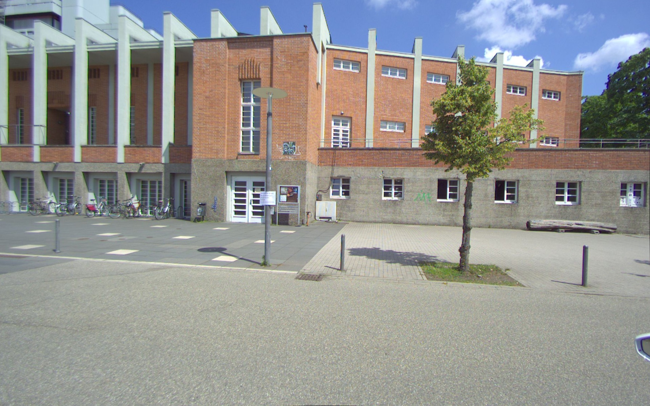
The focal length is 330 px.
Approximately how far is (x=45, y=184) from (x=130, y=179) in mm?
5975

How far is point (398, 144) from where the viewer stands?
2181 centimetres

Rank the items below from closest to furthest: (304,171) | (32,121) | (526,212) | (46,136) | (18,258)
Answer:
1. (18,258)
2. (304,171)
3. (526,212)
4. (32,121)
5. (46,136)

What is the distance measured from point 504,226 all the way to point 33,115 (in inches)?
1131

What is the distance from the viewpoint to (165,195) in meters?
19.7

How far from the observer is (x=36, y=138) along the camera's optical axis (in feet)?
68.5

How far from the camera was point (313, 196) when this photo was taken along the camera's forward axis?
18855 millimetres

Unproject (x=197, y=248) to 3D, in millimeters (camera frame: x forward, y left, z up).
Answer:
(9268, 3614, -1144)

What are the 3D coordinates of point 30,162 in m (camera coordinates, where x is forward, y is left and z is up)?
(21.00, 18.70, 2.59)

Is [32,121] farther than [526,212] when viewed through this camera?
Yes

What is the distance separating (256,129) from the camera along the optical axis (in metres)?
16.9

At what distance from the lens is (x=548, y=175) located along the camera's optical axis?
17338 millimetres

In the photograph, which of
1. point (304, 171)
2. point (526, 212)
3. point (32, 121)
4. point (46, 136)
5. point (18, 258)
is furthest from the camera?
point (46, 136)

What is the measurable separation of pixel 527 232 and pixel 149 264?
15.0m

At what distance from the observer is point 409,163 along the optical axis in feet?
60.3

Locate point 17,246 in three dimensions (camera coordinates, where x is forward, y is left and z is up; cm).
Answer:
(900, 836, -107)

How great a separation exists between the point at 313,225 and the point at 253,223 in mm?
2800

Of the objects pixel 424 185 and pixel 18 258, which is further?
pixel 424 185

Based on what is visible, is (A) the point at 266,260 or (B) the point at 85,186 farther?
(B) the point at 85,186

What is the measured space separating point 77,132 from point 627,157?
30.7m

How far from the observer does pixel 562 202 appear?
56.7 feet

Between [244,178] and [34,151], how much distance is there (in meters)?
14.7

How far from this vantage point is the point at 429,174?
718 inches
